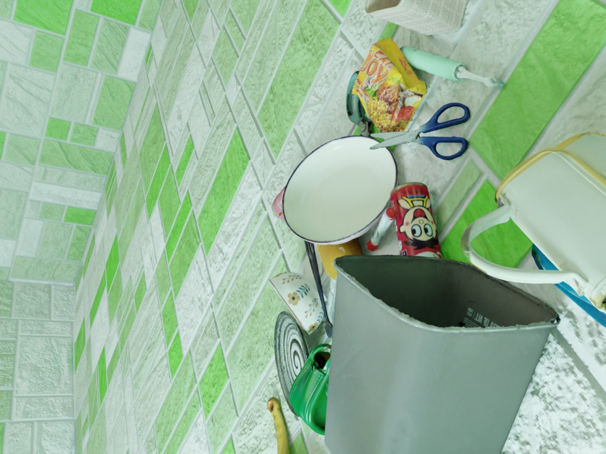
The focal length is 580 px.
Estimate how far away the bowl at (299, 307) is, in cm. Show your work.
Opposite edges: (284, 272), (320, 325)
Physical span across the view ≈ 10.6 cm
Span in pixels = √((320 - 284)² + (325 - 272)²) = 64 px
Distance = focal length × physical span / span in pixels = 580 × 10.6 / 64 = 96.1 cm
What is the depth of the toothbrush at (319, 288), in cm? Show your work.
Opposite edges: (308, 241), (330, 337)
Physical span across the view ≈ 15.7 cm
Span in pixels = √((330 - 308)² + (337 - 241)²) = 98 px
Distance = focal length × physical span / span in pixels = 580 × 15.7 / 98 = 92.9 cm
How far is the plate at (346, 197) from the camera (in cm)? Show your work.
Opposite edges: (285, 186), (395, 186)
Physical span across the view ≈ 16.9 cm
Span in pixels = 395 - 285 = 110 px
Distance = focal length × physical span / span in pixels = 580 × 16.9 / 110 = 89.1 cm
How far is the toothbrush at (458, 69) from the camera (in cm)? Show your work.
Opposite edges: (403, 55), (503, 86)
Physical span across the view ≈ 14.3 cm
Span in pixels = √((503 - 403)² + (86 - 55)²) = 105 px
Distance = focal length × physical span / span in pixels = 580 × 14.3 / 105 = 79.0 cm
